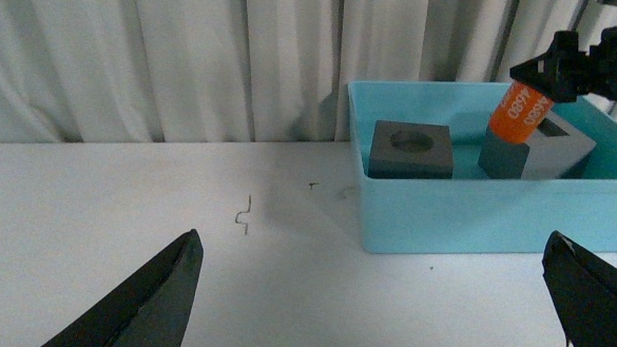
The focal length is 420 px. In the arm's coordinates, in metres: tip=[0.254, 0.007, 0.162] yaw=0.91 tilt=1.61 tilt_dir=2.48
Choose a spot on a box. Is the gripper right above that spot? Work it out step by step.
Box: at (495, 205)
Spot straight below the gripper: below the picture
Offset right in the picture ≈ 0.160 m
Offset up in the picture ≈ 0.249 m
Picture right, in the arm's axes = (cos(yaw), sin(yaw)) = (cos(0.91), sin(0.91)) = (0.614, 0.790)
Picture up, in the arm's axes = (-sin(yaw), cos(yaw)) = (-0.790, 0.614)
Move = offset right × picture right + offset up × picture up = 0.160 × (0.614, 0.790) + 0.249 × (-0.790, 0.614) = (-0.098, 0.279) m
New position = tip + move = (0.254, 0.007) + (-0.098, 0.279) = (0.156, 0.286) m
Distance to move = √((-0.098)² + 0.279²) = 0.296 m
Lined up (within 0.02 m)? 0.296 ≥ 0.02, so no
